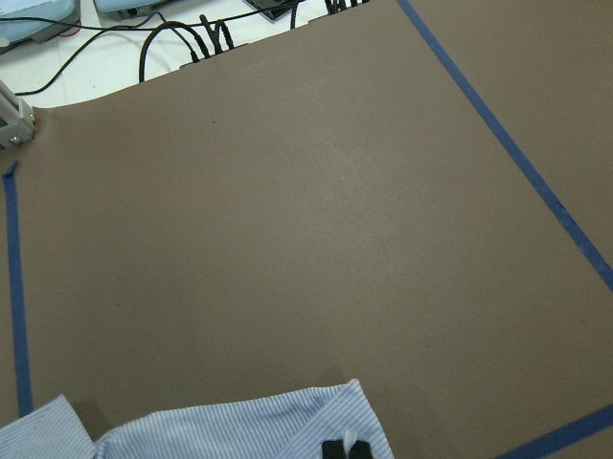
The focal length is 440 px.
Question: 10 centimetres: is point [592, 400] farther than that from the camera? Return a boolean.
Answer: True

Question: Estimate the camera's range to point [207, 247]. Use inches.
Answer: Approx. 13.4 inches

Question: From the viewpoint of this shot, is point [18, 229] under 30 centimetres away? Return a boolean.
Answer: False

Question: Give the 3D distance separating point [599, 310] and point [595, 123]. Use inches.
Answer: Approx. 6.2 inches

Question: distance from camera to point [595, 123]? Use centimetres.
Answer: Approx. 35.4 centimetres

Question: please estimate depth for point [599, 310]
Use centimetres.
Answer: Approx. 28.8 centimetres

